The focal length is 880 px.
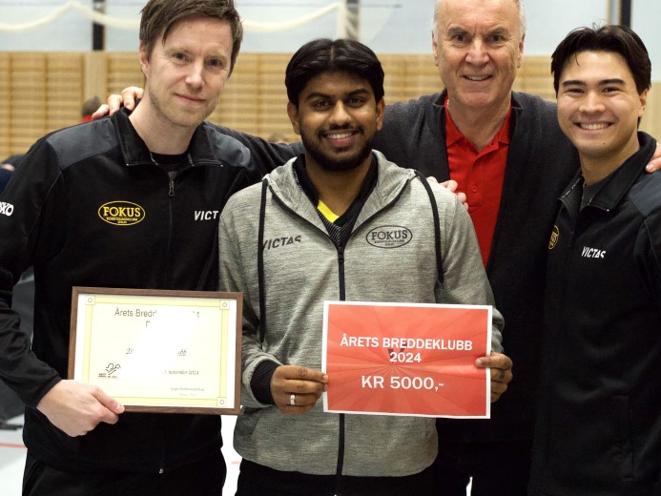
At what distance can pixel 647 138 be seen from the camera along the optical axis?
2477mm

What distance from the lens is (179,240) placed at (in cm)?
257

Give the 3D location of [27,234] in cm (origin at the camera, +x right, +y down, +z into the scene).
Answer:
(-85, -4, 247)

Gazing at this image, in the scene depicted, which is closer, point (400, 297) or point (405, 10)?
point (400, 297)

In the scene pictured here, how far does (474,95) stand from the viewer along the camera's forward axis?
277 cm

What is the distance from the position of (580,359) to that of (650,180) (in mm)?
514

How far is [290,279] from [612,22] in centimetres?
1198

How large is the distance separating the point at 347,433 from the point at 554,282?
736 mm

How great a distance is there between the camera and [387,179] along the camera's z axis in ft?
8.03

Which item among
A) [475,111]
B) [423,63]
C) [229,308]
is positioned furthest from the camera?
[423,63]

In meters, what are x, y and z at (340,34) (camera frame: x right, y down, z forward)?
(0.15, -2.95, 12.14)

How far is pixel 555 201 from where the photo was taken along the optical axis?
276 cm

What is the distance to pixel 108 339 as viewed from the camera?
2.38 metres

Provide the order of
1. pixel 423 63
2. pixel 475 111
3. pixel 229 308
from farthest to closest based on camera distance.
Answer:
pixel 423 63
pixel 475 111
pixel 229 308

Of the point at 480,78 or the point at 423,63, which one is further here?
the point at 423,63

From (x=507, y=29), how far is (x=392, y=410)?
4.25ft

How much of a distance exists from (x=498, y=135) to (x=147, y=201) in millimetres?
1148

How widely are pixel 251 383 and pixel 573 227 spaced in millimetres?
991

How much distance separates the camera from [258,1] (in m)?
13.1

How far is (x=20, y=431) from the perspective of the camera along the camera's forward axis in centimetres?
638

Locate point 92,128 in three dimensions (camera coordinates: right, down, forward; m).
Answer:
(-0.71, -0.36, 2.62)

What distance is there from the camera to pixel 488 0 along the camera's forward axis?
2751 millimetres
